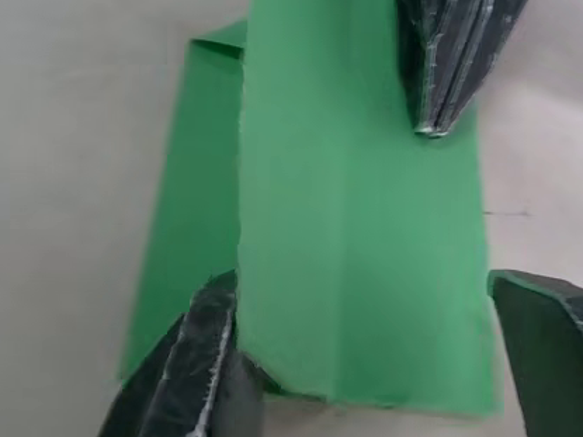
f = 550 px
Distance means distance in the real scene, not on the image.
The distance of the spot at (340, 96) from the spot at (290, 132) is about 2 centimeters.
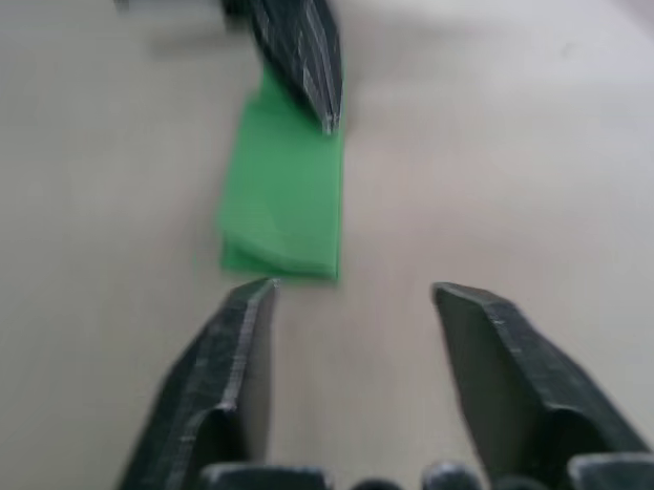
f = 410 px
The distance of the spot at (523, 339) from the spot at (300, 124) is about 12 centimeters.
